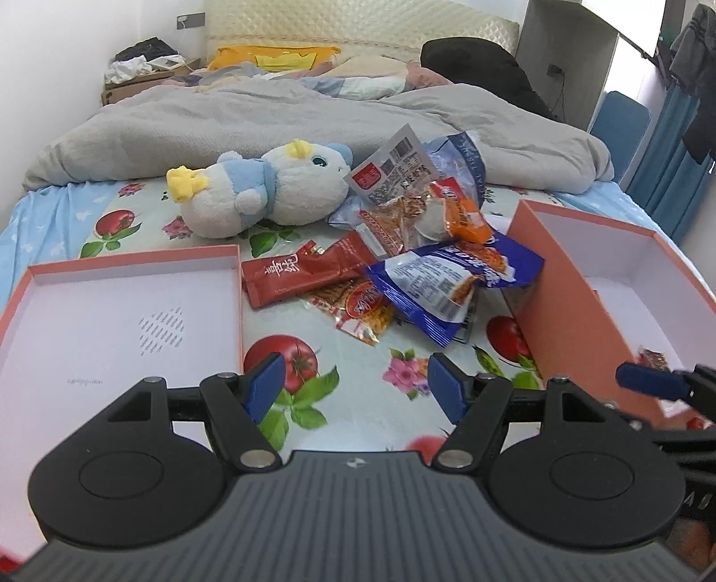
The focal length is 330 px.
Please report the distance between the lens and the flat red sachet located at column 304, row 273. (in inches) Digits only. 14.4
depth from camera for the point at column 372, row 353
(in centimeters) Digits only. 32.0
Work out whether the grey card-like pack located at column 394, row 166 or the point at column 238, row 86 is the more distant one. point at column 238, row 86
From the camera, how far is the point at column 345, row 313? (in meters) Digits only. 0.349
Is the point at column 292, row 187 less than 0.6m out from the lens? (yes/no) Yes
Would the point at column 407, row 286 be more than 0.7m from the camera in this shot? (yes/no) No
